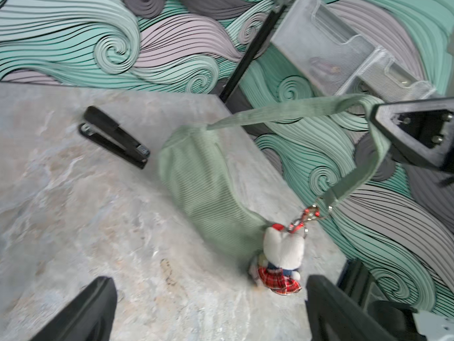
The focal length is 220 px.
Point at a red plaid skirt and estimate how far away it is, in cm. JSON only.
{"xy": [278, 280], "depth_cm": 38.0}
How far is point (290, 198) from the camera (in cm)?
72.0
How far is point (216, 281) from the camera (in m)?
0.415
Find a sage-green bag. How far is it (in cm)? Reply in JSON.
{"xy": [206, 191], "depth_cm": 41.2}
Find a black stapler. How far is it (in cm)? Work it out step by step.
Position in the image: (114, 137)
Edge pixels: (107, 150), (121, 128)
Size in the image = √((121 − 107)² + (150 − 128)²) = 26 px
Physical size ≈ 5.6 cm
Distance = focal length × physical size ÷ size in the image = 220 × 5.6 ÷ 26 = 47.4 cm
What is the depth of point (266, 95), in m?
0.843
